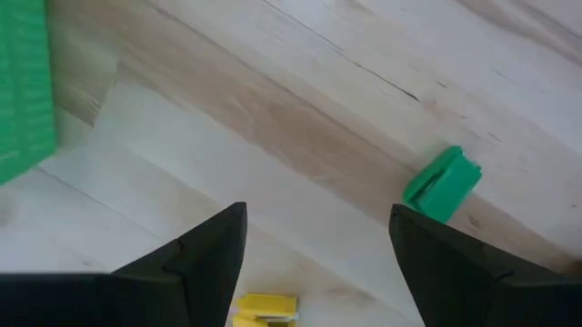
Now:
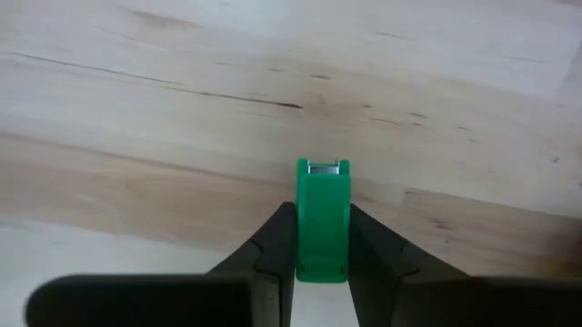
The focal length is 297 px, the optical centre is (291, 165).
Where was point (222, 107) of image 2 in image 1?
[365, 78]
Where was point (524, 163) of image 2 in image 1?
[552, 199]
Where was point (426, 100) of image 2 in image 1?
[505, 129]
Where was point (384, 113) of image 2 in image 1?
[473, 127]
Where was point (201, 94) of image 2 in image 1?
[355, 63]
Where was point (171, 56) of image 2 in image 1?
[347, 30]
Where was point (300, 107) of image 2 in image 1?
[418, 100]
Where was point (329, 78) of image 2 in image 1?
[448, 88]
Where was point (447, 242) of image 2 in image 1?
[474, 235]
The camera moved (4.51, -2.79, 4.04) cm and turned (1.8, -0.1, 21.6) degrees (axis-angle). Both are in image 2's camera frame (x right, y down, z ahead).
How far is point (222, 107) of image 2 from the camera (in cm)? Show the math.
Same point in image 1: (365, 78)
Lens distortion: small
Without the rotation = (365, 78) rotated by (-1.8, 0.1, -21.6) degrees = (330, 67)
Shift in x = 330 - 222 = 108 px
Pixels from centre = 330 - 291 = 39 px
Depth = (focal length * move right - pixels from centre * move ahead) / shift = (297 * 4.51 - 39 * 4.04) / 108 = (1339.47 - 157.56) / 108 = 1181.91 / 108 = 10.9 cm
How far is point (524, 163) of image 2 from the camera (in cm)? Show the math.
Same point in image 1: (552, 199)
Lens distortion: small
Without the rotation = (552, 199) rotated by (-1.8, 0.1, -21.6) degrees = (549, 110)
Shift in y = 110 - 163 = -53 px
Pixels from centre = 110 - 165 = -55 px
Depth = (focal length * move down - pixels from centre * move ahead) / shift = (297 * (-2.79) - (-55) * 4.04) / (-53) = (-828.63 - (-222.2)) / (-53) = -606.43 / (-53) = 11.4 cm
